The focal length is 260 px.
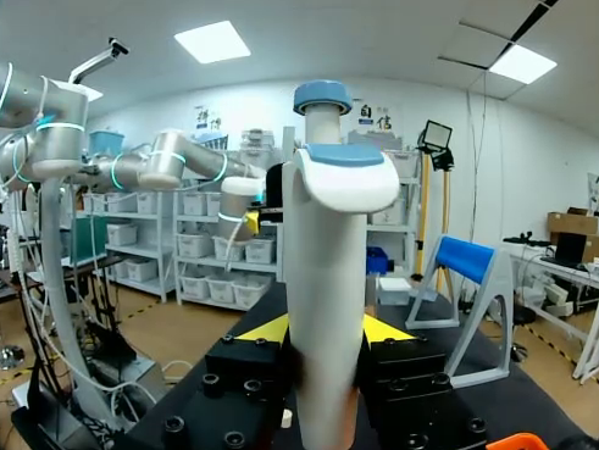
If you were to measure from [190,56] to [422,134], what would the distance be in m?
2.449

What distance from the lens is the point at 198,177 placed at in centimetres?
239.4

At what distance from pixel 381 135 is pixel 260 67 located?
1569mm

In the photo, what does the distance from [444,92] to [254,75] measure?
2.273 metres

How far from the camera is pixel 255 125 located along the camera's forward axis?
2.799 metres

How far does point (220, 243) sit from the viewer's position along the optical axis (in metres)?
2.424

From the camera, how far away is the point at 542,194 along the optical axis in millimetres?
2200

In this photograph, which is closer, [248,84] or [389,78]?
[389,78]

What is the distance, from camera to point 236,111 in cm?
283.8

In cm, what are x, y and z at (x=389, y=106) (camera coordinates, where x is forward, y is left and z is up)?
(252.6, -97.6, 132.4)

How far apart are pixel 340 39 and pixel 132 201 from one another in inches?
117.86

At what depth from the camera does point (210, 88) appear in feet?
9.495

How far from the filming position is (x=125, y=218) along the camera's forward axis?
3.079 metres

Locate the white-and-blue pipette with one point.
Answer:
(328, 255)

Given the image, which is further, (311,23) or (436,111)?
(436,111)

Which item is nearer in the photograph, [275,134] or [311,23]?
[311,23]

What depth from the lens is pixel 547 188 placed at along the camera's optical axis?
2175 millimetres

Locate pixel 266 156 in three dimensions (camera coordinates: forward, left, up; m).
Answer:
(2.358, 0.317, 0.639)
